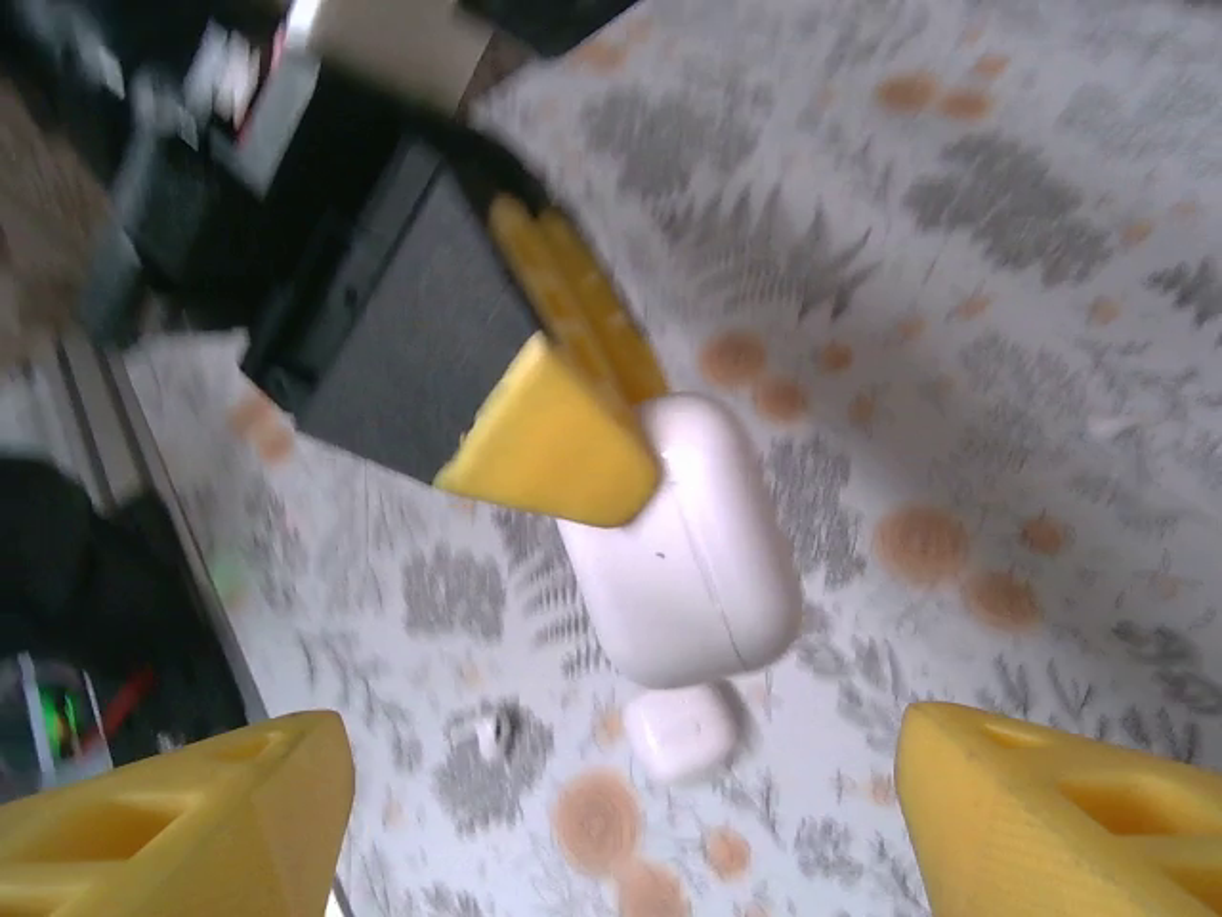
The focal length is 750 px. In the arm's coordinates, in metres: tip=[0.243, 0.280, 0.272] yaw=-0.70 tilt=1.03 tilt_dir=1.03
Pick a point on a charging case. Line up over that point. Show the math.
Charging case: pixel (690, 587)
Where the gripper would land: (786, 871)
Error right in the image ≈ 0.003 m
Error up in the image ≈ 0.037 m
Image right, in the arm's axes = (cos(yaw), sin(yaw)) = (cos(-0.70), sin(-0.70)) = (0.765, -0.644)
Image up, in the arm's axes = (-sin(yaw), cos(yaw)) = (0.644, 0.765)
Move = error right × image right + error up × image up = 0.003 × (0.765, -0.644) + 0.037 × (0.644, 0.765) = (0.026, 0.026) m
Target = tip + move = (0.243, 0.280) + (0.026, 0.026) = (0.269, 0.306) m
Distance to move = √(0.026² + 0.026²) = 0.037 m
Lined up before the move (within 0.02 m)? 0.037 ≥ 0.02, so no
